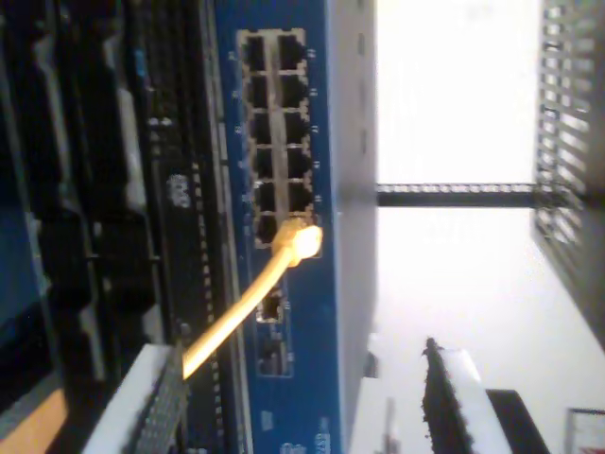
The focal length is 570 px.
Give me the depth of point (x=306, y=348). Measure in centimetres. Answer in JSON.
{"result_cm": 25.4}
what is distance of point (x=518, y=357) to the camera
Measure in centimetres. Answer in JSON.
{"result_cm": 329.5}
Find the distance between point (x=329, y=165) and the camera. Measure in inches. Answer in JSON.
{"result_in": 9.0}
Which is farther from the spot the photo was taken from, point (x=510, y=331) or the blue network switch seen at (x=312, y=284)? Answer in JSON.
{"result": "point (x=510, y=331)"}
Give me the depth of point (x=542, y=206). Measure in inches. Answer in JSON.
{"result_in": 22.3}
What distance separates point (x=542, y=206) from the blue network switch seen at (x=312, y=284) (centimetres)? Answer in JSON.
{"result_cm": 39.6}
